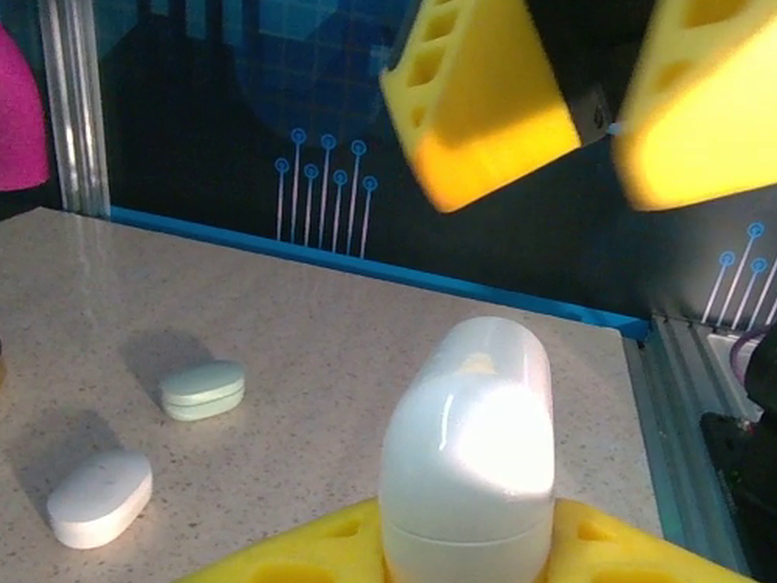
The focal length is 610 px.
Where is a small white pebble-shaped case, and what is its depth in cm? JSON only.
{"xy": [94, 504], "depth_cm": 32.2}
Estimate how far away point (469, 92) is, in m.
0.13
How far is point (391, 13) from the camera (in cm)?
64.1
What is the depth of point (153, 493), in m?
0.37
